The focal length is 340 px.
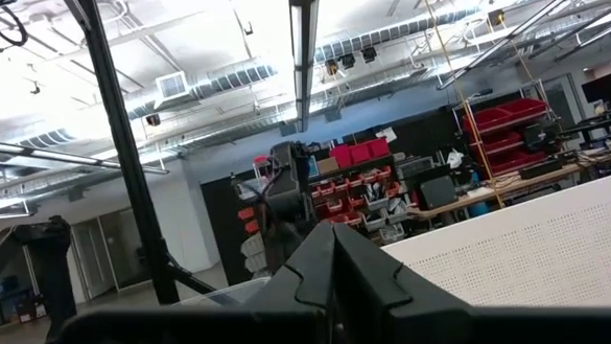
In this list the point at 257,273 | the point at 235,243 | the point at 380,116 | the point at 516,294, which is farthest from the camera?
the point at 380,116

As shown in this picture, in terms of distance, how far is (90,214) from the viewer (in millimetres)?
4828

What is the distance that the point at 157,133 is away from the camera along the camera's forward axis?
4.751m

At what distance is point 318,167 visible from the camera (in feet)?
7.937

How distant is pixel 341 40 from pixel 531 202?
12.743 feet

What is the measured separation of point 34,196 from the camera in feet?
15.711

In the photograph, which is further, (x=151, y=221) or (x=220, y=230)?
(x=220, y=230)

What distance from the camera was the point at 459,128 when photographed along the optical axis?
4879 mm

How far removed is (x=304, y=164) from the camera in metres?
0.790

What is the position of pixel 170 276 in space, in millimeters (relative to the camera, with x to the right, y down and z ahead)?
(-304, 236, 747)

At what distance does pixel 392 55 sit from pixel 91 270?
5292 millimetres

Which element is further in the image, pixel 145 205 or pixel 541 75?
pixel 541 75

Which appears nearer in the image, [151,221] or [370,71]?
[151,221]

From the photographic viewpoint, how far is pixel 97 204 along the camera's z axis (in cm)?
484.3

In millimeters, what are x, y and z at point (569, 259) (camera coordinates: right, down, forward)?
(291, 97, 374)

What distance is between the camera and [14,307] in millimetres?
4350

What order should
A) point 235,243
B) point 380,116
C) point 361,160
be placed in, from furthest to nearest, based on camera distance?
1. point 380,116
2. point 235,243
3. point 361,160

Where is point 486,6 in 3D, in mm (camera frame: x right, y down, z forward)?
(2120, -1938, 4024)

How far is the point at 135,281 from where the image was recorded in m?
4.734

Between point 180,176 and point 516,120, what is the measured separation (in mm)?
4940

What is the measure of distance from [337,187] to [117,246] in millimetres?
3911

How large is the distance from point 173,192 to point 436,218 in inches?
151.17

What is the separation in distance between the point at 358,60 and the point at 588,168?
3112mm
